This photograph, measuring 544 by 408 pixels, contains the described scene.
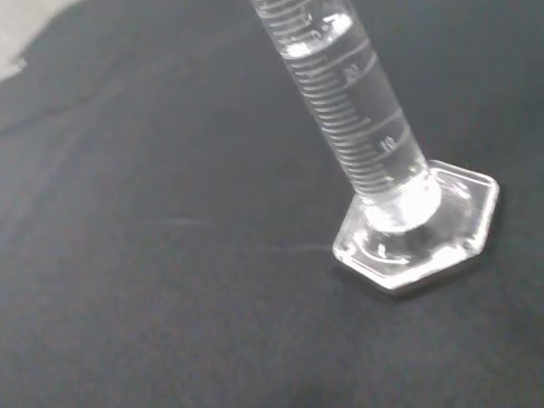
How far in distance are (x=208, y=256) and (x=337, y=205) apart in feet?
0.211

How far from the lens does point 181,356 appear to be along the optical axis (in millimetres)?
264

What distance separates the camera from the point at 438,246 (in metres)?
0.232

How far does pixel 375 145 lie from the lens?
0.713 feet

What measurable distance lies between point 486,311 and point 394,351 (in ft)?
0.100

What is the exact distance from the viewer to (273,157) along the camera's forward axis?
0.343 m

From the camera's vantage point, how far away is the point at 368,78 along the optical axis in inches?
8.25

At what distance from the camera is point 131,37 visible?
635 millimetres

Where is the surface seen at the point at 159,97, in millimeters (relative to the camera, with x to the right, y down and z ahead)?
(-80, -75, 484)

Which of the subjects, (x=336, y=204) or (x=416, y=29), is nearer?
(x=336, y=204)

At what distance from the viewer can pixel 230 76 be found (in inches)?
17.65

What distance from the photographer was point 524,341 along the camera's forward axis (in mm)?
194

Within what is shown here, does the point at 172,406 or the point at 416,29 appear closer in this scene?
the point at 172,406

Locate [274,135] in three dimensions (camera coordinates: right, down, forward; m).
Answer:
(0.001, -0.036, 0.360)

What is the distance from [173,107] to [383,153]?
265 millimetres

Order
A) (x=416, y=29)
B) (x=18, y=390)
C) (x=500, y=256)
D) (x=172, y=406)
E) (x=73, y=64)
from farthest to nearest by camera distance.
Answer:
(x=73, y=64) → (x=416, y=29) → (x=18, y=390) → (x=172, y=406) → (x=500, y=256)

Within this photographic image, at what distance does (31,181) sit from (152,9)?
25.9 centimetres

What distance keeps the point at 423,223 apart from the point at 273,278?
0.220ft

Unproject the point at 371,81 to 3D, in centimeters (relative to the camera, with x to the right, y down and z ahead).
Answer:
(3.0, -3.8, 21.0)

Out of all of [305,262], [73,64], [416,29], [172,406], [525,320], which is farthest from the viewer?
[73,64]

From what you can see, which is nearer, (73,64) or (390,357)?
(390,357)

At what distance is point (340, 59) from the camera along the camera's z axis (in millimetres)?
203
